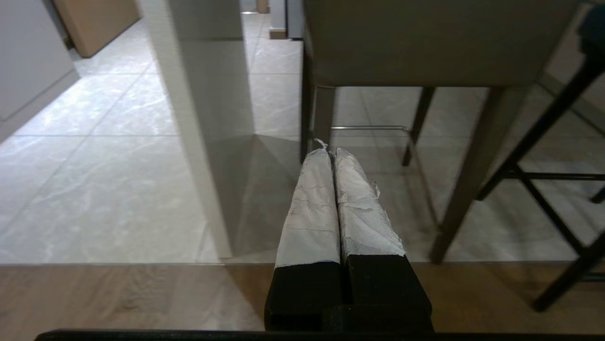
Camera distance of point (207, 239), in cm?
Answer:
Approximately 90.6 cm.
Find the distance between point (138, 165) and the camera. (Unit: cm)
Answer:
Approximately 114.8 cm.
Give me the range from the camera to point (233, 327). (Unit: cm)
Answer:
Approximately 72.9 cm.
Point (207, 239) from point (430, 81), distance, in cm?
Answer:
Approximately 72.1 cm.
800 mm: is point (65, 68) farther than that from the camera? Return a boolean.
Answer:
True
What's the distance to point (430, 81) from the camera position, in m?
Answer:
Approximately 0.499 m.
